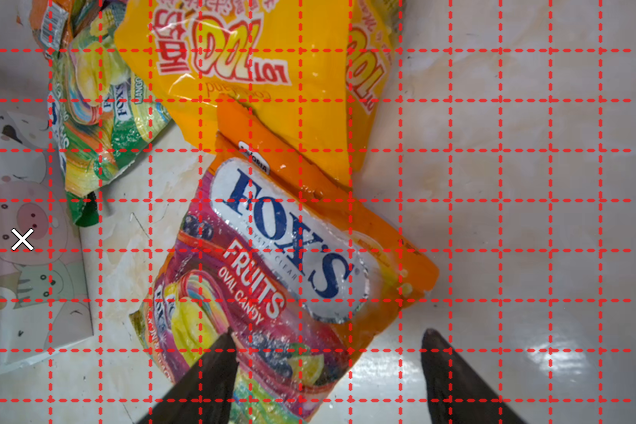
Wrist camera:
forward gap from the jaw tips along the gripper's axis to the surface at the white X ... 4 inches.
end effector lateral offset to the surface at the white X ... Left 9 inches.
